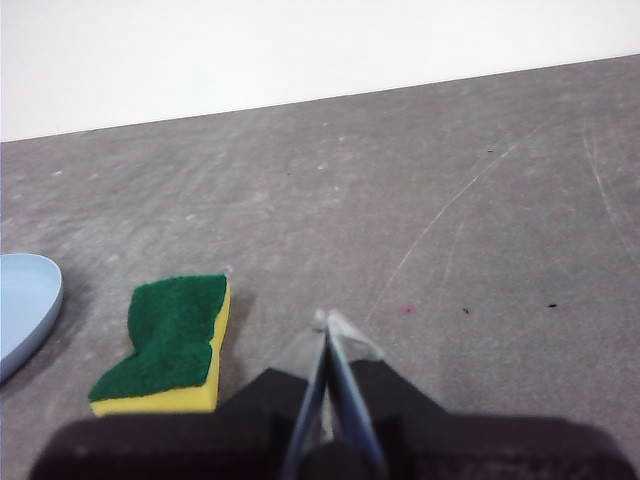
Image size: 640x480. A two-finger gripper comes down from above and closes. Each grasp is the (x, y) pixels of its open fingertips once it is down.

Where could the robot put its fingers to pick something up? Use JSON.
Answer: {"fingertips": [[113, 359], [238, 344]]}

